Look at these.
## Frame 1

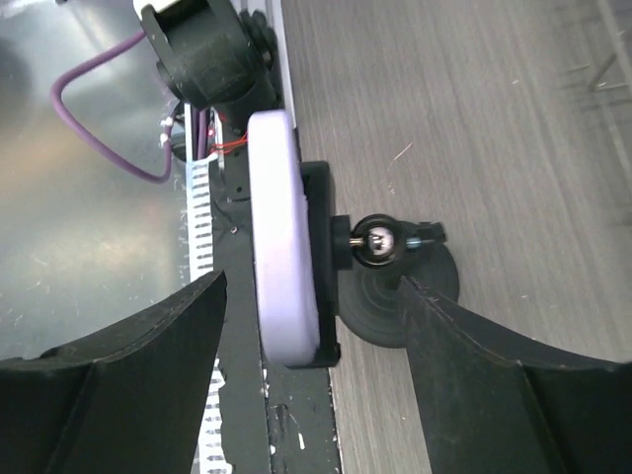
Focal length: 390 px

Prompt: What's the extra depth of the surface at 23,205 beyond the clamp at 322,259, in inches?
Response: 11.6

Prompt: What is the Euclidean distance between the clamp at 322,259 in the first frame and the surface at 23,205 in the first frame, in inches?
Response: 18.2

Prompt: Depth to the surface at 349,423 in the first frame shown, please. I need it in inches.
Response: 12.9

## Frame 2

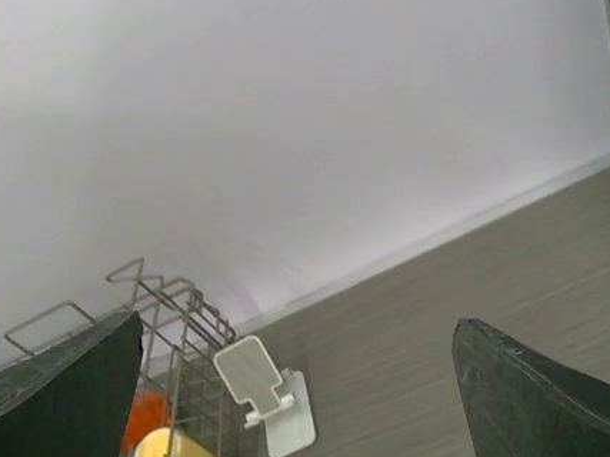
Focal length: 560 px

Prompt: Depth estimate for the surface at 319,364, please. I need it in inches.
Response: 28.9

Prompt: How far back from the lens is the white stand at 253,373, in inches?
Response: 25.9

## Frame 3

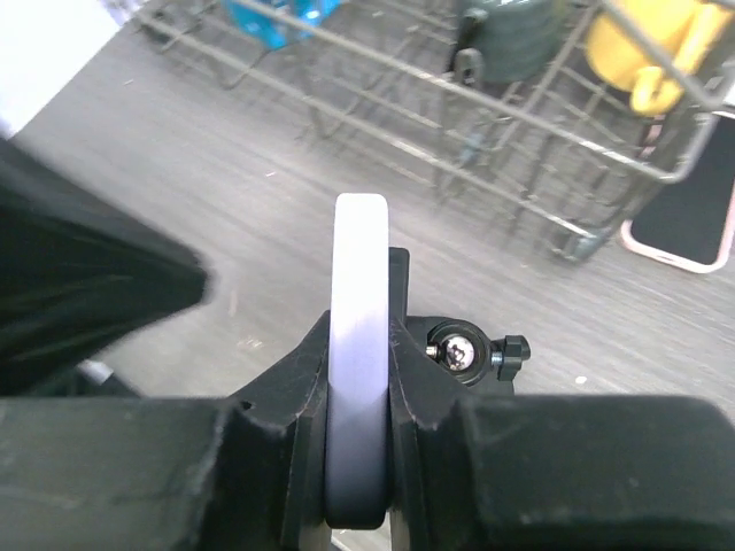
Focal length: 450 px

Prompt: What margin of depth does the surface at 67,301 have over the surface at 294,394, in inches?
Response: 1.2

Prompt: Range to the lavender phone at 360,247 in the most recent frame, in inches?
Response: 3.9

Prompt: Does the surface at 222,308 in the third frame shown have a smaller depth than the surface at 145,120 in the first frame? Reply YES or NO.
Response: YES.

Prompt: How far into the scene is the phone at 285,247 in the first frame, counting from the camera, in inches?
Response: 4.0

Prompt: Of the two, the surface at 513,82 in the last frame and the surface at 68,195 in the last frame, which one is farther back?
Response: surface at 513,82 in the last frame

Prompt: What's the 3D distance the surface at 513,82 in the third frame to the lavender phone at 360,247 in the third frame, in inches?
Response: 13.5

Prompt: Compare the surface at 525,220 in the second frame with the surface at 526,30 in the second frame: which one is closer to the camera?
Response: surface at 526,30 in the second frame

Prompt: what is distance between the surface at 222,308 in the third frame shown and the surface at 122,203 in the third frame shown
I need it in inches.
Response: 6.0

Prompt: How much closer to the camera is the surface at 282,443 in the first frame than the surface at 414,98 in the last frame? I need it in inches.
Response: 3.7

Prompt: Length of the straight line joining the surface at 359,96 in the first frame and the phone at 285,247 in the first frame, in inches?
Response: 13.1

